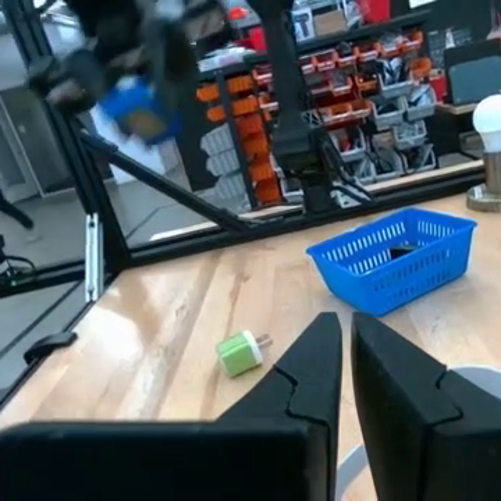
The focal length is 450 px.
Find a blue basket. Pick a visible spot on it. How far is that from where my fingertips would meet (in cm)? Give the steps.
Where the fingertips would meet: pixel (342, 329), depth: about 10.9 cm
Blue basket: pixel (377, 283), depth: about 42.8 cm
Forward = object depth - fingertip depth = 42.8 - 10.9 = 31.9 cm
Right of the fingertips: about 6.5 cm
Down from the fingertips: about 1.1 cm
Distance = sqrt(forward^2 + right^2 + down^2) = sqrt(31.9^2 + 6.5^2 + 1.1^2) = 32.6 cm
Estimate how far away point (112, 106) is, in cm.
35.0
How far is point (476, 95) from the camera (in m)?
2.05
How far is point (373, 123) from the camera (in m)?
2.21
